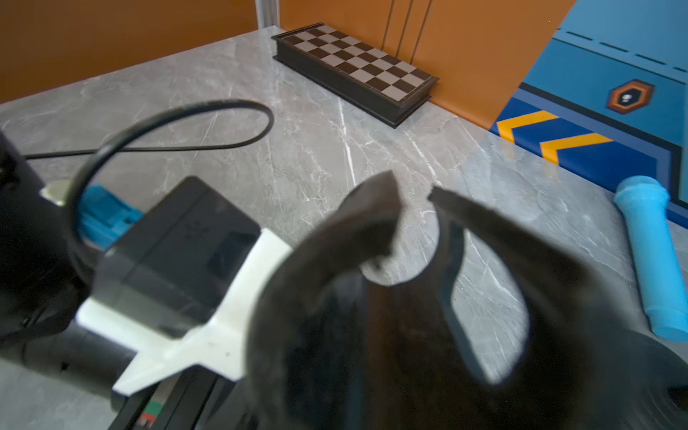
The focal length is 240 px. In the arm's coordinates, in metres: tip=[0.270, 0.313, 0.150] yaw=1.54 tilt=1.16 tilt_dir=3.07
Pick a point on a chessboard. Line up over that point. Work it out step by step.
Chessboard: pixel (383, 84)
Spot straight below the gripper: (319, 388)
Offset right in the image ≈ 0.088 m
Offset up in the image ≈ 0.422 m
Image right, in the arm's axes = (cos(yaw), sin(yaw)) = (cos(1.54), sin(1.54)) = (0.031, 1.000)
Image up, in the arm's axes = (-sin(yaw), cos(yaw)) = (-1.000, 0.031)
Move = offset right × image right + offset up × image up = 0.088 × (0.031, 1.000) + 0.422 × (-1.000, 0.031) = (-0.419, 0.101) m
New position = tip + move = (0.270, 0.313) + (-0.419, 0.101) = (-0.149, 0.414) m
Length of the move = √((-0.419)² + 0.101²) = 0.431 m
Lined up already (within 0.02 m)? 0.431 ≥ 0.02, so no
